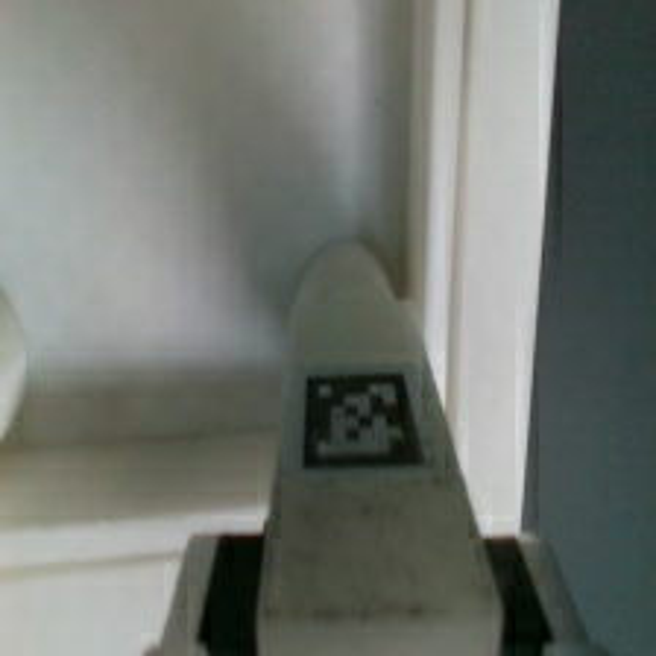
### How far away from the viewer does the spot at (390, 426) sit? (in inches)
The camera is 3 inches from the spot at (390, 426).

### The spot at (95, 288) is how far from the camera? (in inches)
I'd say 5 inches.

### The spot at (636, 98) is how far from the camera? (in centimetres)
Estimated at 14 centimetres.

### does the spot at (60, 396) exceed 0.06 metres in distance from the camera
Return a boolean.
true

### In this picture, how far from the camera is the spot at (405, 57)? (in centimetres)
Somewhere near 13 centimetres.

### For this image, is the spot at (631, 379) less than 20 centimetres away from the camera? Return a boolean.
true

